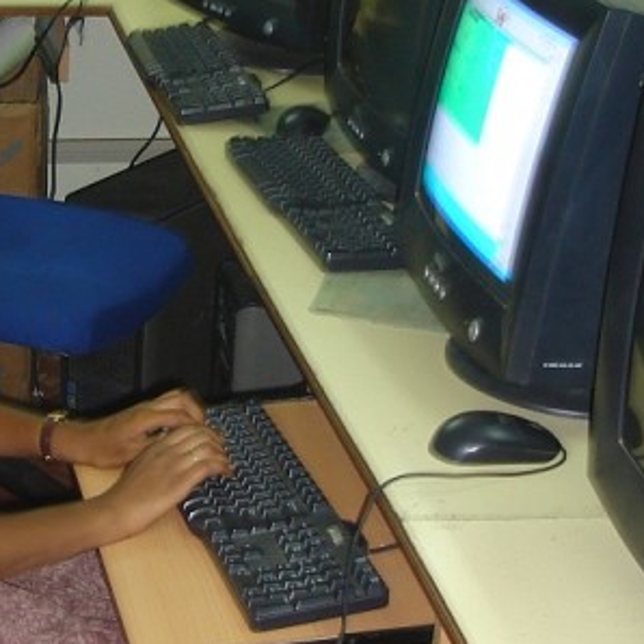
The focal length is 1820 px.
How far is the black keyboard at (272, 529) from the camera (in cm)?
170.0
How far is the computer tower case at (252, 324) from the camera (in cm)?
267.0
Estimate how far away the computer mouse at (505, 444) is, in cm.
173.1
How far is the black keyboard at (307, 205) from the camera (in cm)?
236.7
